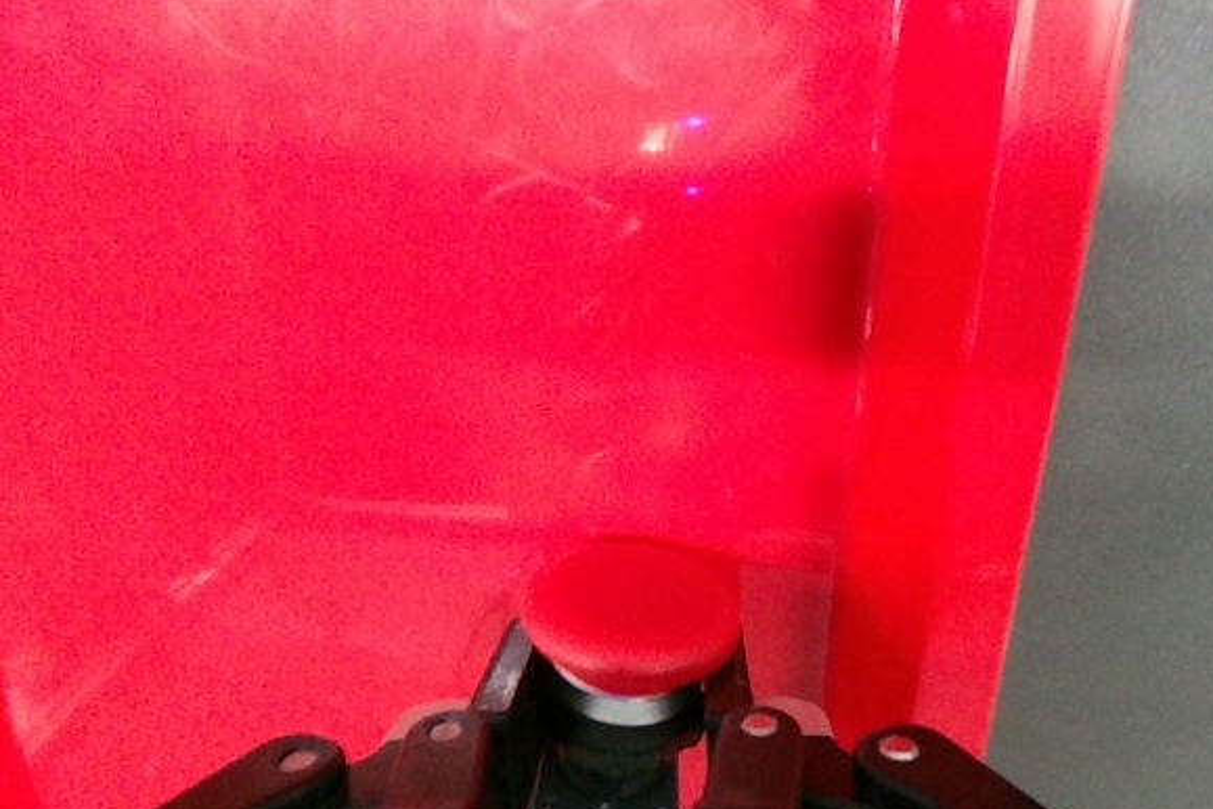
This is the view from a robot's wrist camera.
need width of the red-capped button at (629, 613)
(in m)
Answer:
about 0.038 m
